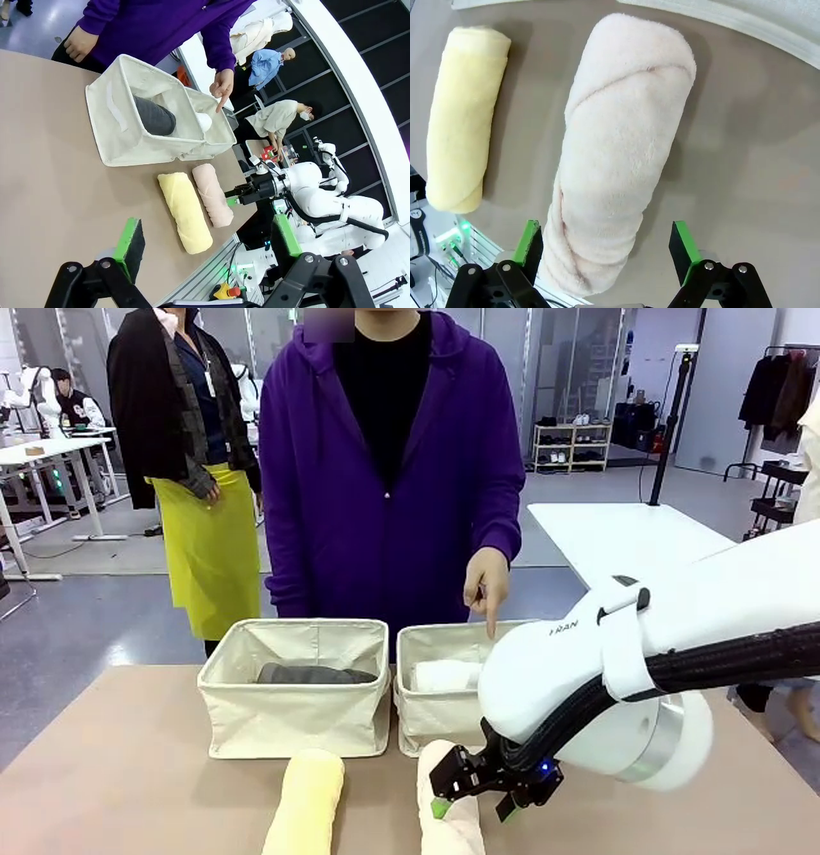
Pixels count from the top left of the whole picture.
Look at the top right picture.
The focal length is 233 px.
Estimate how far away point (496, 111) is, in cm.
24.9
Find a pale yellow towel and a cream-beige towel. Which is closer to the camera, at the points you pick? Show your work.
Pale yellow towel: at (465, 115), depth ~ 20.0 cm
Cream-beige towel: at (621, 148), depth ~ 13.2 cm
Compare the depths: 13.2 < 20.0
Answer: cream-beige towel
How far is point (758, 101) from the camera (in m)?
0.155
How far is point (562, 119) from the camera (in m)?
0.218
